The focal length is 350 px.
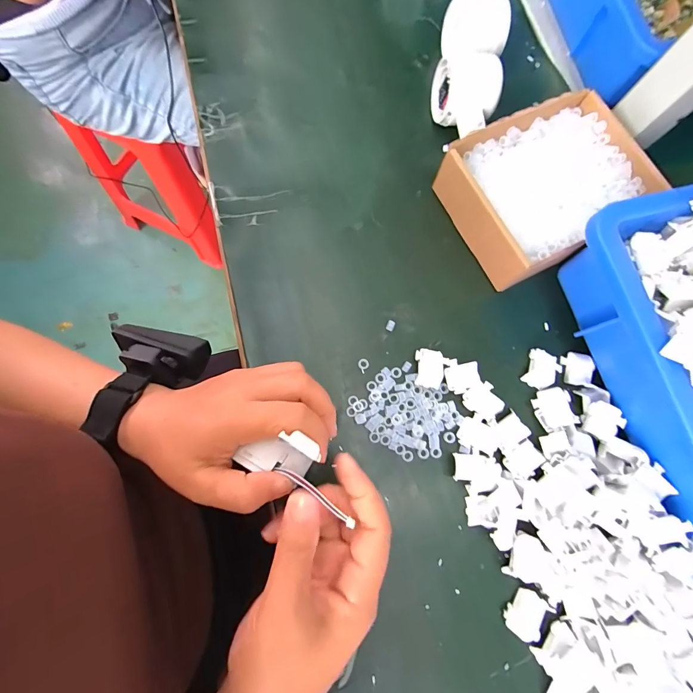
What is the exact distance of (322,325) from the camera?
1.046ft

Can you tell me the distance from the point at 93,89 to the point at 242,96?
0.389 metres

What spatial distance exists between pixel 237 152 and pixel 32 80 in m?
0.491

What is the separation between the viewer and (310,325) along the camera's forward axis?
31.8 centimetres

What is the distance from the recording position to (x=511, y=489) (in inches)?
11.28

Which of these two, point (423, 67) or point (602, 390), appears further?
point (423, 67)

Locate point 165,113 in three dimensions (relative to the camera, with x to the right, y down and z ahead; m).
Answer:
(-0.297, -0.382, 0.576)

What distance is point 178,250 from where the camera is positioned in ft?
3.647

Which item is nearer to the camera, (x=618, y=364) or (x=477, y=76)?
(x=618, y=364)

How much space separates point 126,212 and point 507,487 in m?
1.159

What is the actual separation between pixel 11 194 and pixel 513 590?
1641mm

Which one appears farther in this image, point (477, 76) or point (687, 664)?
point (477, 76)

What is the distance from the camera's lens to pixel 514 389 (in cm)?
31.9

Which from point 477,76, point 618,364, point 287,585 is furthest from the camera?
point 477,76

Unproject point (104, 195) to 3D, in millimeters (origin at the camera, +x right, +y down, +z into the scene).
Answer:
(-790, -494, 1146)

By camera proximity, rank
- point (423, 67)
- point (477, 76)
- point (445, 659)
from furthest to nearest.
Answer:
point (423, 67), point (477, 76), point (445, 659)

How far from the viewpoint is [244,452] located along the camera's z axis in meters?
0.229

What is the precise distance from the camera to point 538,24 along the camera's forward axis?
0.428 metres

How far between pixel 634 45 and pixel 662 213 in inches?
7.79

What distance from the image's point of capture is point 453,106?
0.343m

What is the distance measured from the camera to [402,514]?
290 mm

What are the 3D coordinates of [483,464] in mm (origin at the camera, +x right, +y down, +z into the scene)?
(113, 97, 290)

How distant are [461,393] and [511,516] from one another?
10.4 centimetres
